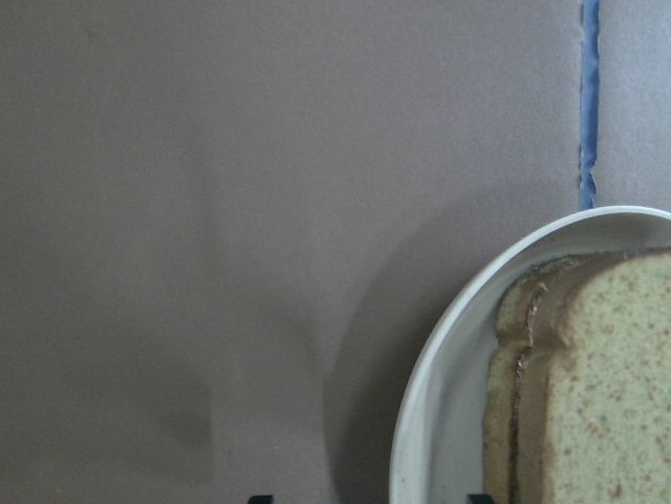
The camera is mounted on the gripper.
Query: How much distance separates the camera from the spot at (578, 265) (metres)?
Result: 0.175 m
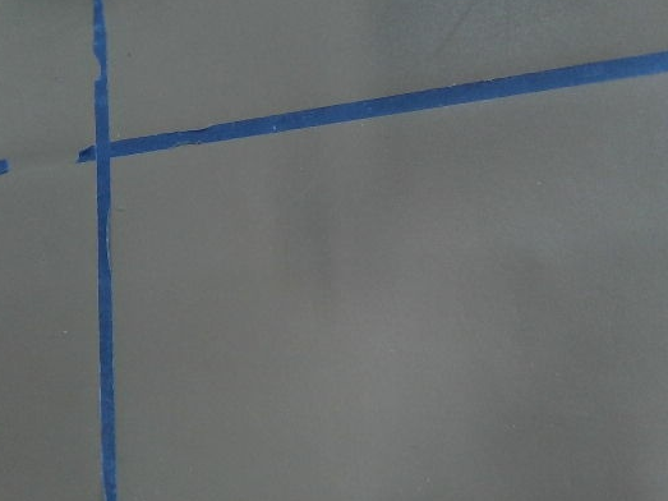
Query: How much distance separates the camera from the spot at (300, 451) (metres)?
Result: 0.317 m
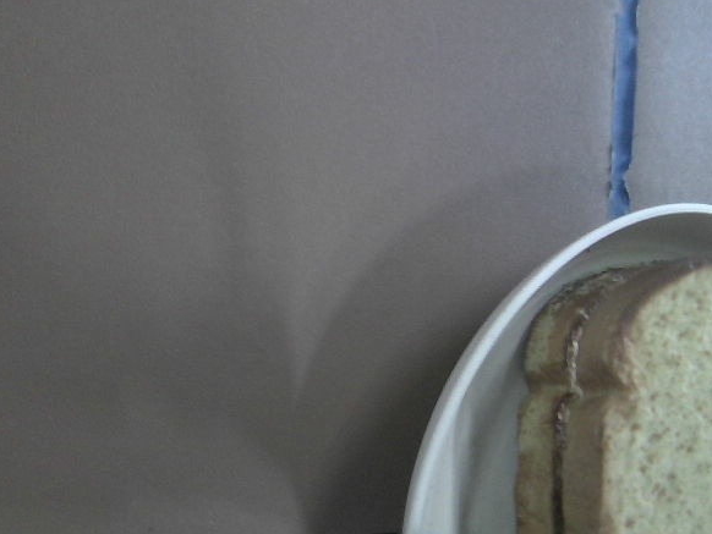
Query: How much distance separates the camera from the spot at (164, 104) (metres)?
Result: 0.169 m
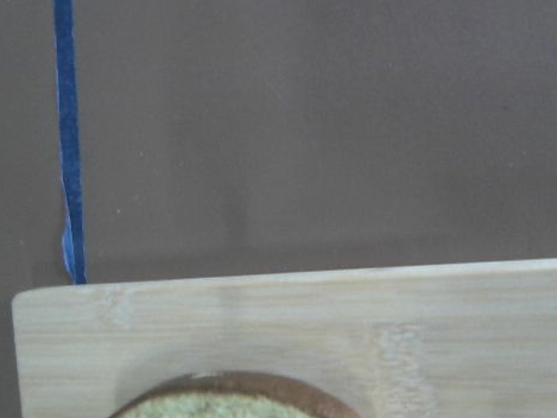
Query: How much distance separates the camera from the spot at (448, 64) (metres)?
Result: 0.198 m
